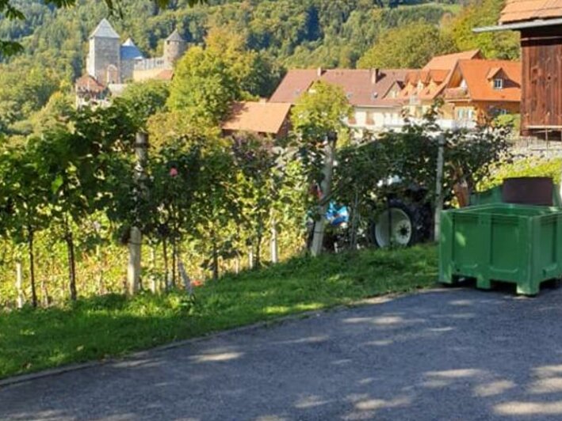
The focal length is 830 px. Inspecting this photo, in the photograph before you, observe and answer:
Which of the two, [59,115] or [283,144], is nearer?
[59,115]

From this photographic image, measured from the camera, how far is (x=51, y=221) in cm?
872

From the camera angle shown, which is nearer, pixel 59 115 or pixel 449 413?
pixel 449 413

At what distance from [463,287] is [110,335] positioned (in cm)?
387

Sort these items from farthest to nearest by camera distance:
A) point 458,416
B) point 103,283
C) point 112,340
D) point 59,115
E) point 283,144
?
point 103,283 > point 283,144 > point 59,115 > point 112,340 > point 458,416

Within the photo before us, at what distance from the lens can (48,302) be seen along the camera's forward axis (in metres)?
11.1

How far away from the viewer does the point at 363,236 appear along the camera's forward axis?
12.1m

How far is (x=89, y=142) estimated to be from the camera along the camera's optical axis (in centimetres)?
856

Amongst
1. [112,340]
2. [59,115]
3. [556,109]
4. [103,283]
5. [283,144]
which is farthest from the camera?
[556,109]

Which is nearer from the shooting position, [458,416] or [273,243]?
[458,416]

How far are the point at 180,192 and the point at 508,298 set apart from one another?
350 cm

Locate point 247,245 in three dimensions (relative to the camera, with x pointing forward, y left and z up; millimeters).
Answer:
(10371, 416, -441)

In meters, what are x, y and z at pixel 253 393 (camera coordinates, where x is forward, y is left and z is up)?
(5.44, 0.18, -1.20)

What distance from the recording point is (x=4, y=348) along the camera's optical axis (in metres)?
6.60

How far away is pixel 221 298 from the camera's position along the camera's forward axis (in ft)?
26.9

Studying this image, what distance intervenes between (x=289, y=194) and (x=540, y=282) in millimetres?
3617

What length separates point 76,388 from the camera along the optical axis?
5.59 meters

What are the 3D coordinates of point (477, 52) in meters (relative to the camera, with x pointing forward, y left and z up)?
(77.99, -18.58, 14.95)

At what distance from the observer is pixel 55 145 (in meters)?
8.34

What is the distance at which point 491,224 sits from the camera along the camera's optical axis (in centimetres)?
835

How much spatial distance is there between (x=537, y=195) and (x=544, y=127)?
10.6 m

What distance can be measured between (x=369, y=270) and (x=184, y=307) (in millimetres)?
2744

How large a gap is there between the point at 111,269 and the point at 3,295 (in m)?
3.22
